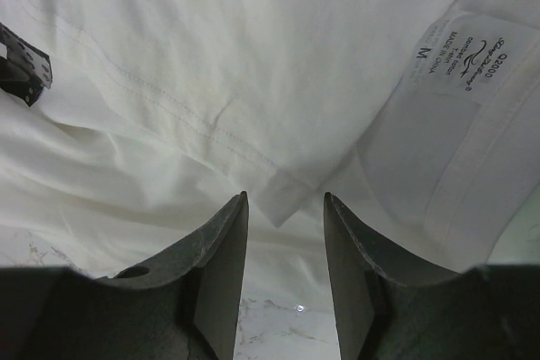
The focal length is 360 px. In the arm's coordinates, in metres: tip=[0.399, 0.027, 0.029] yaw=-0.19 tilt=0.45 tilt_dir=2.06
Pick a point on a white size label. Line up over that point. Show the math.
White size label: at (465, 55)
Going straight down, the gripper lands at: (292, 188)
Error right in the image ≈ 0.058 m
Error up in the image ≈ 0.063 m
Image right, in the arm's axes = (cos(yaw), sin(yaw)) = (cos(-0.19), sin(-0.19)) = (0.982, -0.189)
Image up, in the arm's axes = (-sin(yaw), cos(yaw)) = (0.189, 0.982)
Move = error right × image right + error up × image up = 0.058 × (0.982, -0.189) + 0.063 × (0.189, 0.982) = (0.069, 0.051) m
Goal = tip + move = (0.399, 0.027) + (0.069, 0.051) = (0.468, 0.078) m
Distance to move = √(0.069² + 0.051²) = 0.086 m
Lined up already (within 0.02 m)? 0.086 ≥ 0.02, so no
